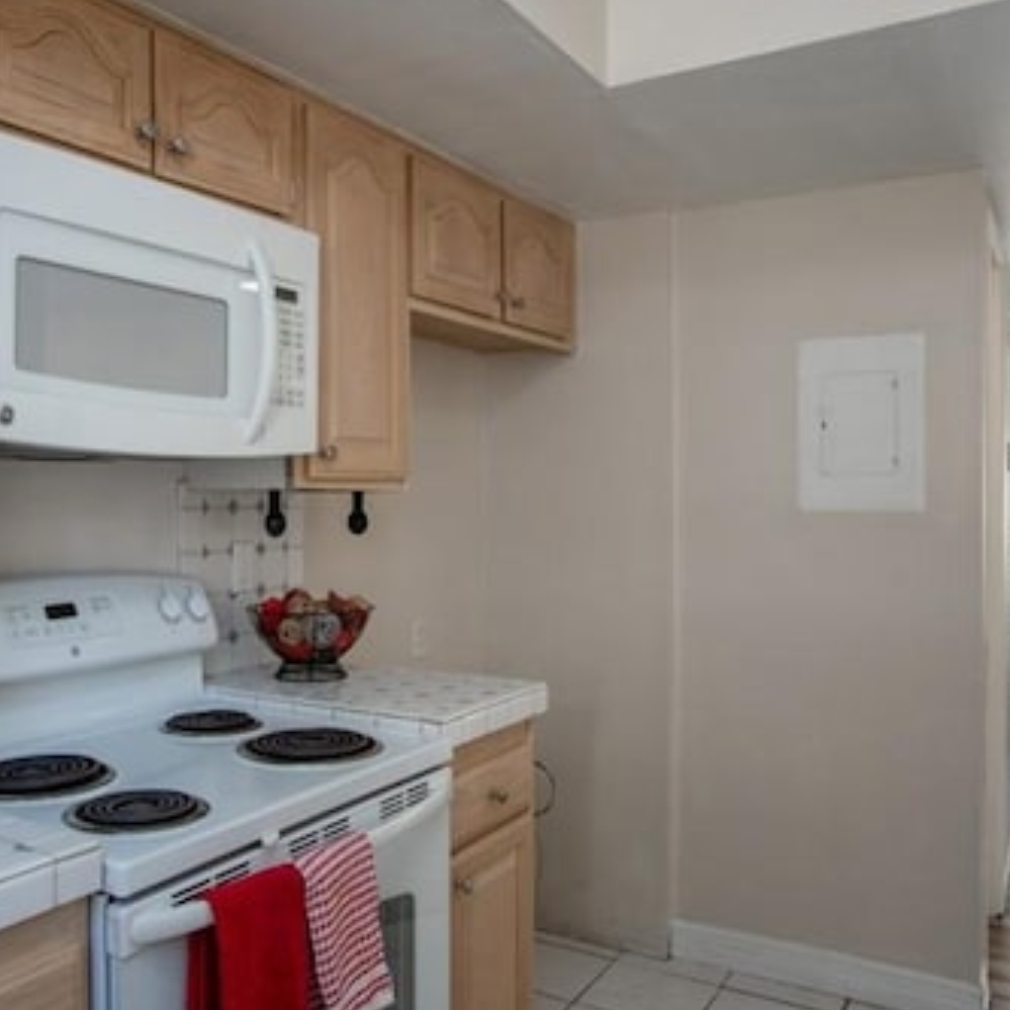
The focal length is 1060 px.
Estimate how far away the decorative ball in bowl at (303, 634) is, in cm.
226.0
